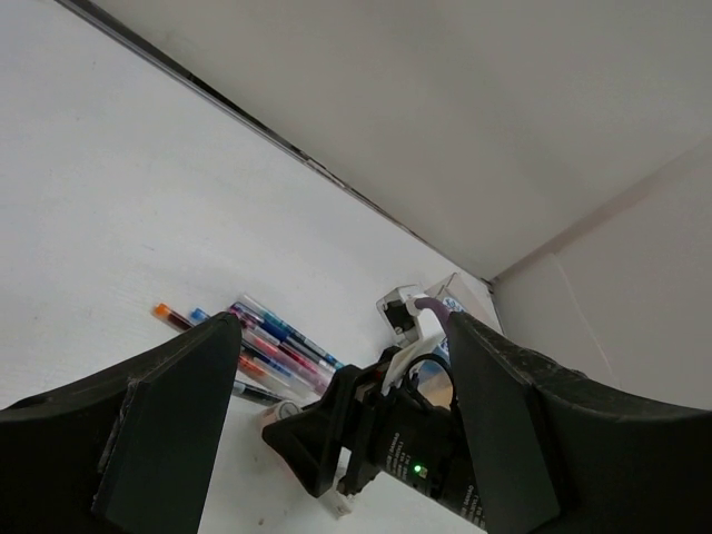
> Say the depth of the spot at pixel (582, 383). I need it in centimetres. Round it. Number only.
8
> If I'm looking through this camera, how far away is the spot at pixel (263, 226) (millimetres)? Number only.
527
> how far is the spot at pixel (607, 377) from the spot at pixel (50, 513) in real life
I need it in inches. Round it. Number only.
35
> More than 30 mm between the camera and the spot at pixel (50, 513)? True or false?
True
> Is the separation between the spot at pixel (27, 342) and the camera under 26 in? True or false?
True
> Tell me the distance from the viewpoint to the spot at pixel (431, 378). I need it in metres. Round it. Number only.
0.56
